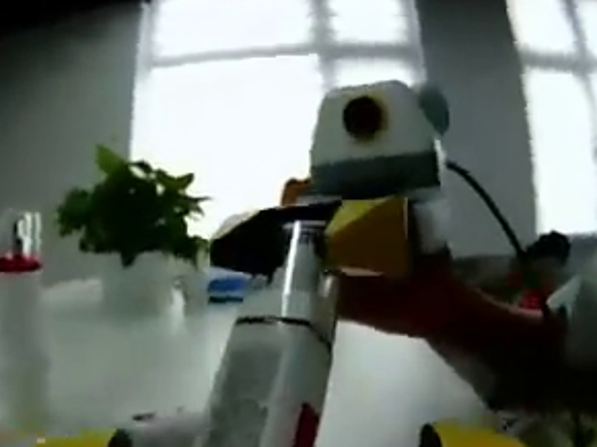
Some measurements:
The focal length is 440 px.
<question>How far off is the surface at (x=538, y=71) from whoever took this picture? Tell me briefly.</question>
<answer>Measured from the camera, the surface at (x=538, y=71) is 240.3 cm away.</answer>
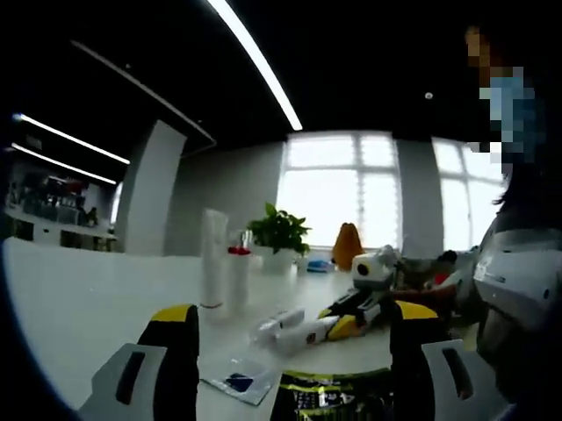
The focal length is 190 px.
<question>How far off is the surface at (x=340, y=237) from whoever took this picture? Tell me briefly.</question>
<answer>Measured from the camera, the surface at (x=340, y=237) is 134.7 cm away.</answer>
